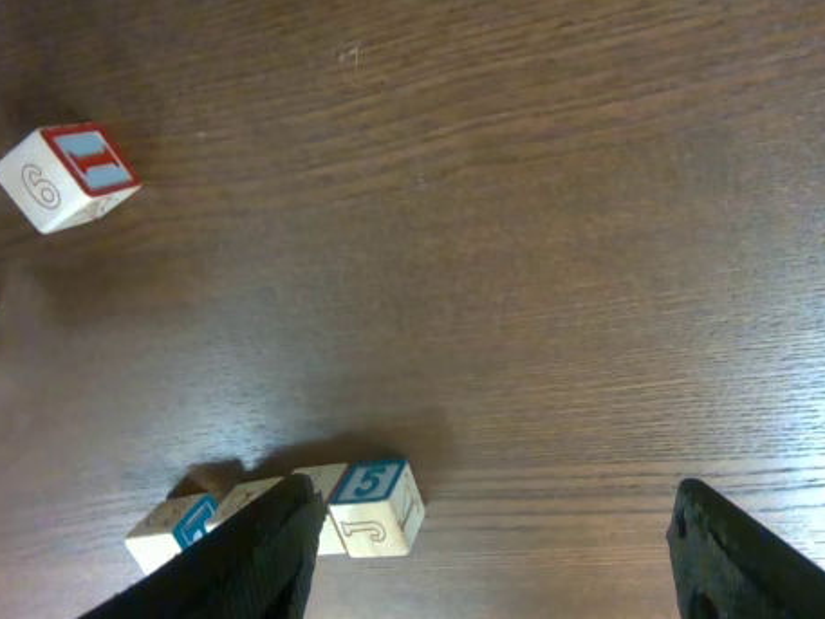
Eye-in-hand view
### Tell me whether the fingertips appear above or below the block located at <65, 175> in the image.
below

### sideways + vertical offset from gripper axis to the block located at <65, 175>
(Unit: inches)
6.3 in left, then 0.8 in up

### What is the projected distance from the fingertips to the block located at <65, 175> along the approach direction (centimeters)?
14.4 cm

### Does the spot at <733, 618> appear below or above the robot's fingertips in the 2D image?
below

